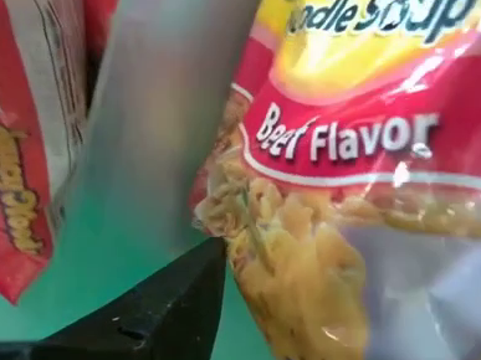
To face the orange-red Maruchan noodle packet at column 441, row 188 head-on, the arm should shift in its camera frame up.
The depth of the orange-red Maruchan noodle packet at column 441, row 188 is 6 cm.
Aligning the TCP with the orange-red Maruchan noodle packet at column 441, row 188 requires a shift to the right.
